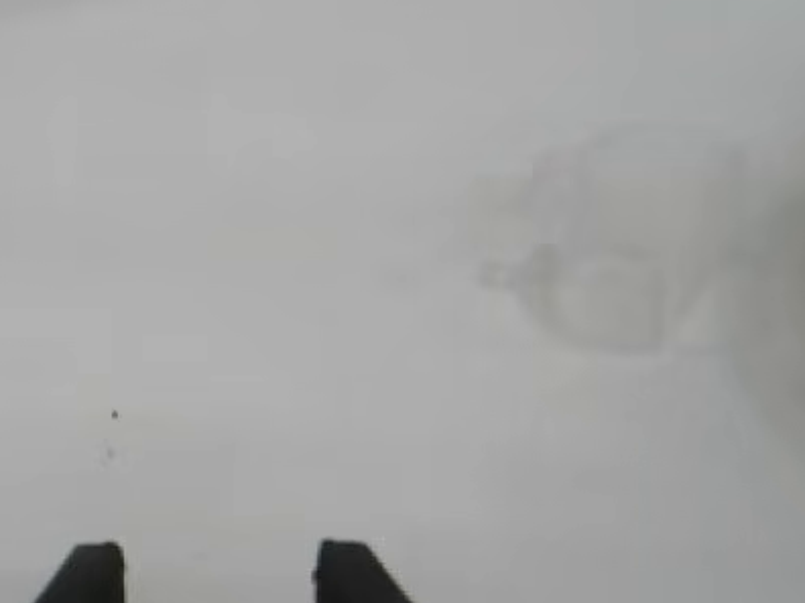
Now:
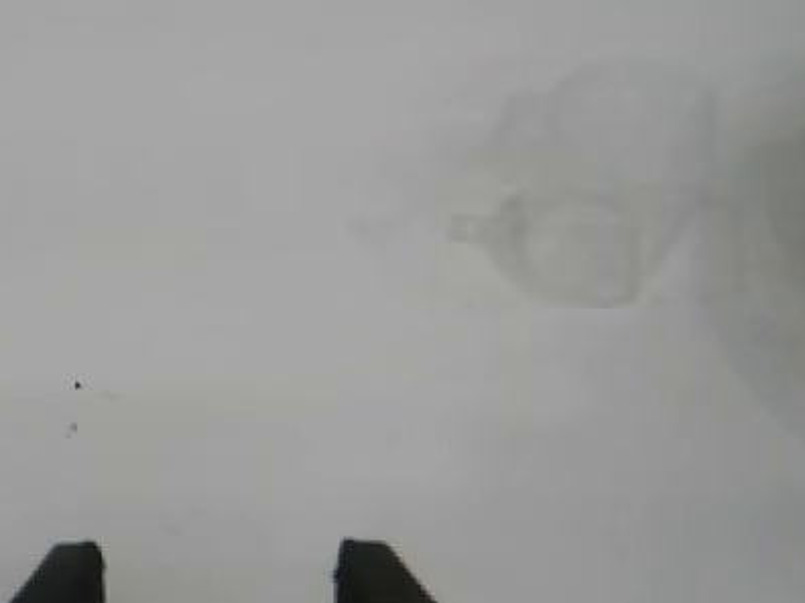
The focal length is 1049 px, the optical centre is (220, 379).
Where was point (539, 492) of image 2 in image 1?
[563, 534]
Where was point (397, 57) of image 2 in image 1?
[429, 111]
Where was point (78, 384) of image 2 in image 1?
[115, 414]
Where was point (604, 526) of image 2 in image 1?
[627, 570]
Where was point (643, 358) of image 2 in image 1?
[666, 407]
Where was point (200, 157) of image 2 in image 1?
[236, 201]
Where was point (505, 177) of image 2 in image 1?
[533, 229]
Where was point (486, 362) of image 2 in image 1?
[512, 406]
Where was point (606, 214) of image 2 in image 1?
[632, 267]
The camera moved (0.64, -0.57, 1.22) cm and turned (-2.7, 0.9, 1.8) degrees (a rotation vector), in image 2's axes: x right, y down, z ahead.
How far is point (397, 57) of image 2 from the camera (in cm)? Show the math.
In image 1: (429, 111)
Lens distortion: small
Corrected for the turn = (429, 111) rotated by (2.7, -0.9, -1.8) degrees = (405, 52)
Parallax in x = 405 - 397 = 8 px, too small to triangulate
Depth ≈ 53.6 cm
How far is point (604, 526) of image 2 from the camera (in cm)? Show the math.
In image 1: (627, 570)
Lens distortion: small
Corrected for the turn = (627, 570) rotated by (2.7, -0.9, -1.8) degrees = (610, 506)
Parallax in y = 506 - 526 = -20 px
Pixels from centre = 506 - 379 = 127 px
Depth = (focal length * move down - pixels from centre * move ahead) / parallax = (1049 * (-0.57) - 127 * 1.22) / (-20) = (-597.93 - 154.94) / (-20) = -752.87 / (-20) = 37.6 cm
